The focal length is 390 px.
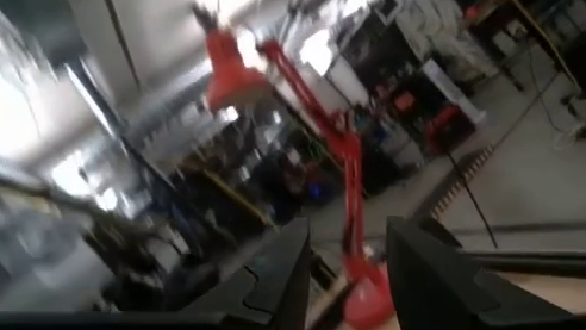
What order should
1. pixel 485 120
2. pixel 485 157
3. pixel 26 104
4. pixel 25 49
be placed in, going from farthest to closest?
pixel 485 120
pixel 485 157
pixel 26 104
pixel 25 49

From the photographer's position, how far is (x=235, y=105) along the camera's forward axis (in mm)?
595

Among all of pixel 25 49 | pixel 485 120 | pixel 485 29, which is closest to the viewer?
pixel 485 29

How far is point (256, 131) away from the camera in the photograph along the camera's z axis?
378.5 centimetres

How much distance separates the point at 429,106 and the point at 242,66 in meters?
2.35

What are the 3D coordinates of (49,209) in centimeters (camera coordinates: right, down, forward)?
(-156.8, 28.4, 256.9)

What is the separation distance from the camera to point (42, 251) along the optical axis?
2.74 metres

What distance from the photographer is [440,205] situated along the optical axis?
98.48 inches

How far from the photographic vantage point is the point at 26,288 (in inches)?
105.94

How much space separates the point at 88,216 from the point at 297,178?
178.7 centimetres

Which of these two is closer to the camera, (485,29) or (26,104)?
(485,29)

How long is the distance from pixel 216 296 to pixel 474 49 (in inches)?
112.55

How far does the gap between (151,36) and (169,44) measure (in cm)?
17.7

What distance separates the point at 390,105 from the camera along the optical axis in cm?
281.0

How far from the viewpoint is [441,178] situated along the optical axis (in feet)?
8.86

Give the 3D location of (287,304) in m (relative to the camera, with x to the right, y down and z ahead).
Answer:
(-0.001, 0.024, 0.068)

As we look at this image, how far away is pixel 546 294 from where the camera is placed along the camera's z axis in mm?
407

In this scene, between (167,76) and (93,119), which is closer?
(93,119)

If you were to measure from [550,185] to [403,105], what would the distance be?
3.666 feet

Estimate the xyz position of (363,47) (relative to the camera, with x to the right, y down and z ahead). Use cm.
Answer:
(53.5, -88.5, 288.9)

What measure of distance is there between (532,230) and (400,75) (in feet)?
4.79

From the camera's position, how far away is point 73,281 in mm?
2873
